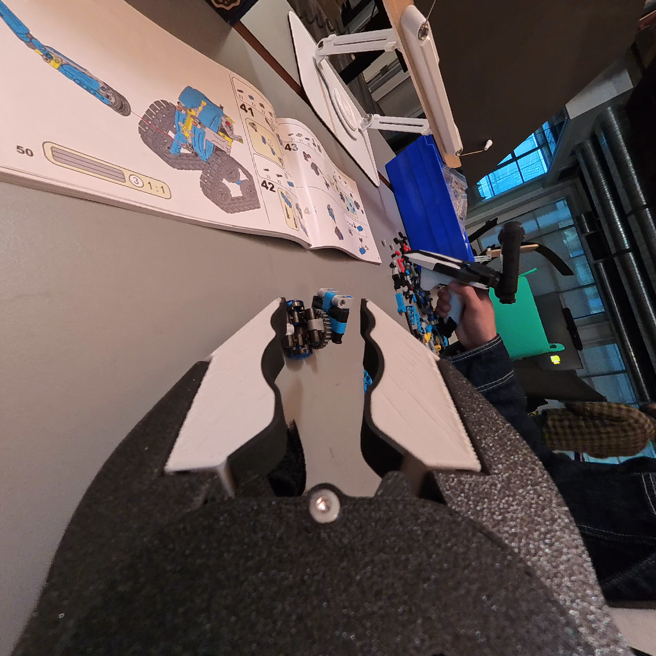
- From this vantage point, how far off is point 272,308 (centimeters)?
- 12.2 centimeters
- For this image, determine the depth of point 484,312. Give it in centimeters.
- 46.6 centimeters
- For this image, is point 559,432 less than 300 centimeters away from the camera?
- yes
- Estimate how far from the lens point 42,300 is. Give it in centimeters.
- 9.5 centimeters
